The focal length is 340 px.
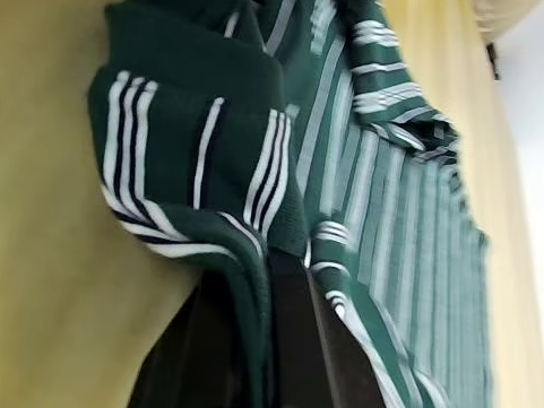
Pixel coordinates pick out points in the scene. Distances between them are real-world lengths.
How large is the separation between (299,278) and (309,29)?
0.518 feet

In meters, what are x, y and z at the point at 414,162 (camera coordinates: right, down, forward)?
(0.106, -0.031, 0.262)

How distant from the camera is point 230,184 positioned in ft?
0.33

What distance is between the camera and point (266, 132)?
10.9cm

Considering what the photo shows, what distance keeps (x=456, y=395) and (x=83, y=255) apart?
25.5cm

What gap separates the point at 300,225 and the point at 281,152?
2.5 centimetres

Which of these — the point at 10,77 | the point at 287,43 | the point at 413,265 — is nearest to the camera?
the point at 10,77

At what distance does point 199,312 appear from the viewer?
0.214ft

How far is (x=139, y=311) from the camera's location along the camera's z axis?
91mm

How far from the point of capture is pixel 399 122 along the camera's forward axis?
0.24 m

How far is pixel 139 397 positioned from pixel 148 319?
3.7cm

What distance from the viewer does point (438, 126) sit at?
26.5 centimetres

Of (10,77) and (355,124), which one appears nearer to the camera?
(10,77)

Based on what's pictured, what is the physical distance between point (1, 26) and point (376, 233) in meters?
0.18

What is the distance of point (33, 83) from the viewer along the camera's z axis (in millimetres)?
94

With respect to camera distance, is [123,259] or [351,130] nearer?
[123,259]

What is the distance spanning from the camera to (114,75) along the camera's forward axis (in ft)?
0.33

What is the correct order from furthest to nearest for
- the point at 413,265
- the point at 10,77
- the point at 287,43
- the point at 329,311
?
the point at 413,265, the point at 287,43, the point at 10,77, the point at 329,311

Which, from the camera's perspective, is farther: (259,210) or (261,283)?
(259,210)

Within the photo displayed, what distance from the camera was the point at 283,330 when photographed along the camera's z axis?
62mm

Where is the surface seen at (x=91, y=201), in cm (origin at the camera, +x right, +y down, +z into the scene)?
(-4.9, -0.1, 9.2)

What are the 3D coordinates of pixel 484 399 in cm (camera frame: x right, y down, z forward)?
(17.5, 16.1, 28.1)

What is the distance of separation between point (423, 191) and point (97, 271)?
0.772 feet
